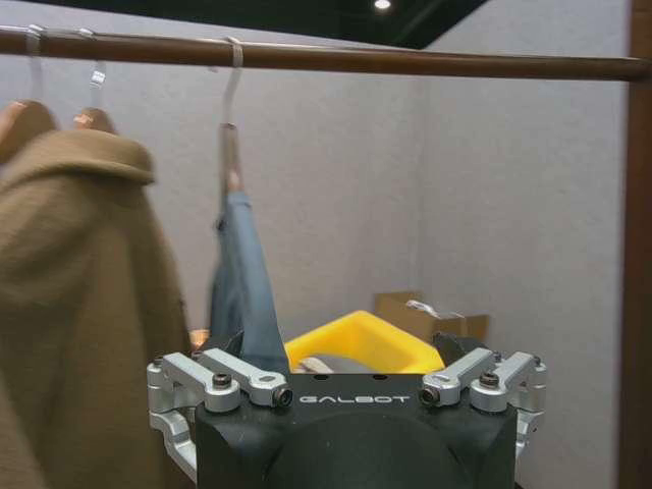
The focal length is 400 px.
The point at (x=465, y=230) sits 1.7 metres from the camera.
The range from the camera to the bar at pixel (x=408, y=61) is 0.4 metres.
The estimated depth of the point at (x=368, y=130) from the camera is 2.2 metres.
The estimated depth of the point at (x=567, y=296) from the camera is 1.2 metres.
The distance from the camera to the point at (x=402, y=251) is 2.3 metres.
